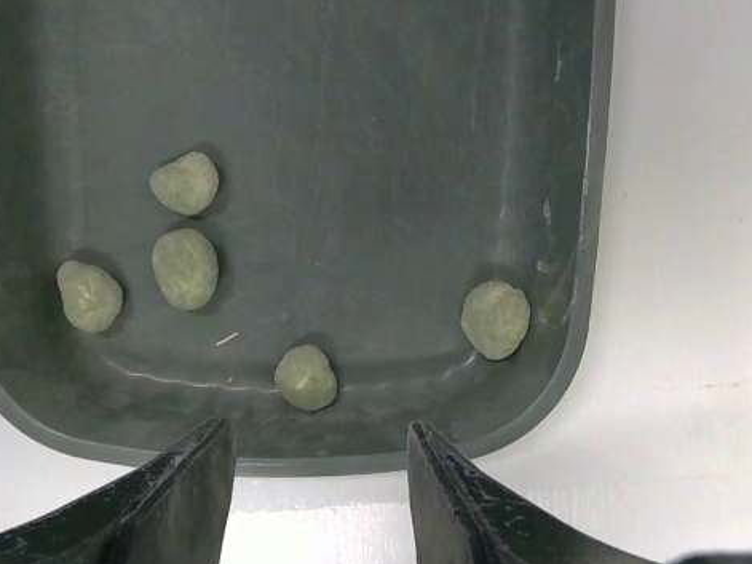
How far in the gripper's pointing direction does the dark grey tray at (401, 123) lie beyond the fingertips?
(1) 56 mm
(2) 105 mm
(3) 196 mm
3

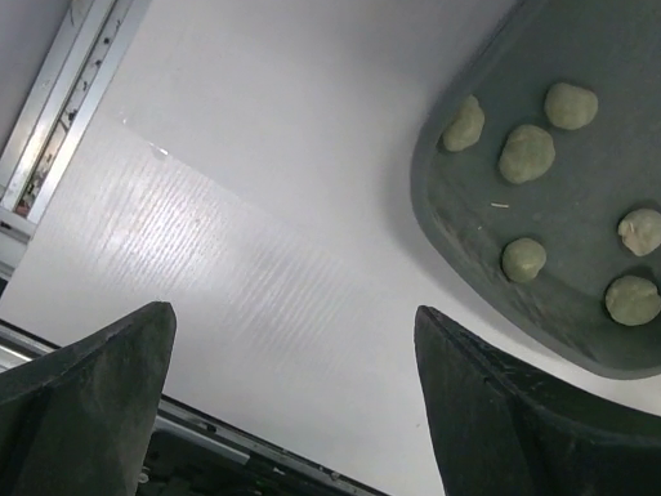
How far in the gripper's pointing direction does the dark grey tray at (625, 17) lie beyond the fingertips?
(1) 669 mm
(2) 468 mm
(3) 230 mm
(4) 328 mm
3

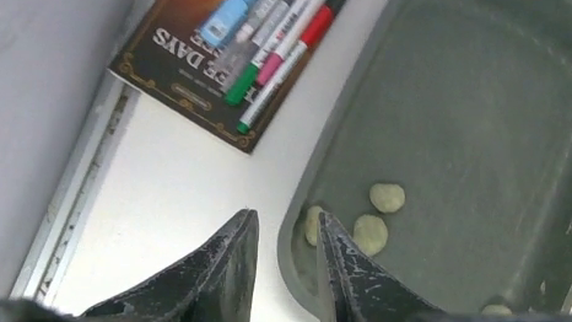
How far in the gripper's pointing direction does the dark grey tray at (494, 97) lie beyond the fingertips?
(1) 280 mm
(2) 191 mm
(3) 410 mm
1

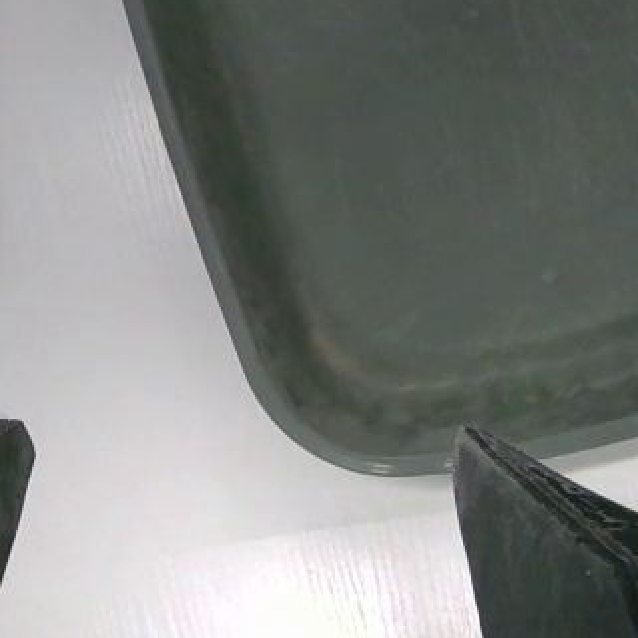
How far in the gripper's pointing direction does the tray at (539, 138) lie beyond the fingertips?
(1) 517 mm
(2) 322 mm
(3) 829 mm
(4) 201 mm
4

